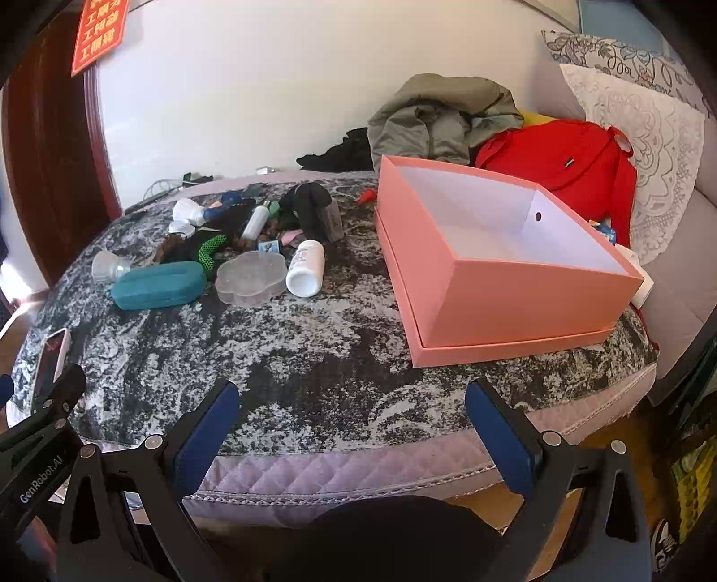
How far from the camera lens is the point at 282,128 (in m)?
0.76

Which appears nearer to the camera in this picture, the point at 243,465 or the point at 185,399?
the point at 243,465

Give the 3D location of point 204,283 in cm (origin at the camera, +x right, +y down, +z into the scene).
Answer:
(-17.1, -2.3, 28.6)

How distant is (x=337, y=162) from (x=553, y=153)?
2.059 feet

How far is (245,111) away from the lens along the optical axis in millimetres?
699

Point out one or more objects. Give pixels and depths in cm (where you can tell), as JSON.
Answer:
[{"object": "open pink box", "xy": [501, 264], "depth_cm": 18.0}, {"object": "frosted cup", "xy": [109, 267]}, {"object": "white pill bottle", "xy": [306, 268], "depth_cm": 32.2}, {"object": "red bag", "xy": [563, 154], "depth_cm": 45.5}, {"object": "teal case", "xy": [158, 284], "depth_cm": 26.7}, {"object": "clear flower-shaped dish", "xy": [252, 277]}]

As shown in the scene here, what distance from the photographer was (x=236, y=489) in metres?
0.15

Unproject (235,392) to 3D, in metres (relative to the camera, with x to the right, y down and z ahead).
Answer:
(-0.047, 0.036, 0.101)

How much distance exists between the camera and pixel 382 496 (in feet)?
0.51

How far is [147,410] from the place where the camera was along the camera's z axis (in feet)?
0.59

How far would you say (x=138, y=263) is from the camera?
16.04 inches

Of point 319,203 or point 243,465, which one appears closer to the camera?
point 243,465

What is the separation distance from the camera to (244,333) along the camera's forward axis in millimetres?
256

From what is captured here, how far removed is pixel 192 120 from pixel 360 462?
3.463ft

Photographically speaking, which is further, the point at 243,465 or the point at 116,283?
the point at 116,283

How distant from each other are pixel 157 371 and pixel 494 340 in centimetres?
32.2

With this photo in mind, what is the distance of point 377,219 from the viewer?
1.518 ft

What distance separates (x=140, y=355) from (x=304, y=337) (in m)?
0.18
